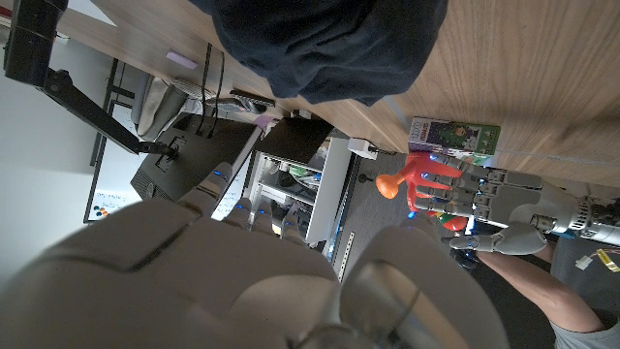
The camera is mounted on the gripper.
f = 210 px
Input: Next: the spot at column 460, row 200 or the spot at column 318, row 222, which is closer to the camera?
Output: The spot at column 460, row 200.
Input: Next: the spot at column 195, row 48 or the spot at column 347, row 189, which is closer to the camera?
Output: The spot at column 195, row 48.
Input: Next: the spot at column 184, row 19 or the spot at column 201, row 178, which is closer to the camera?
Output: The spot at column 184, row 19.
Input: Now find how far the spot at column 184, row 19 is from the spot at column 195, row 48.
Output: 12.3 cm.
